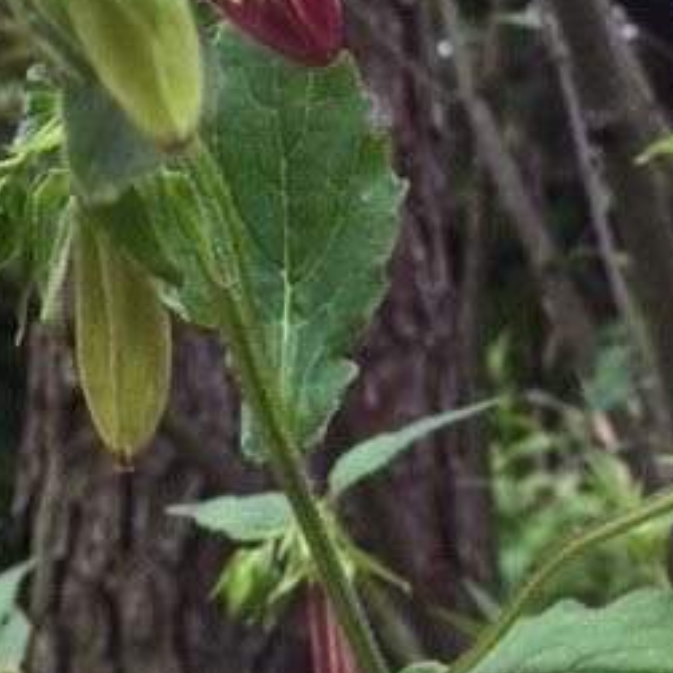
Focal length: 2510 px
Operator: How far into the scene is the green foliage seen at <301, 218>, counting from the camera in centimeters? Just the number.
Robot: 37.4
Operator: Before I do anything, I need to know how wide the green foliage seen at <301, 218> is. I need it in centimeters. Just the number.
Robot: 3.3
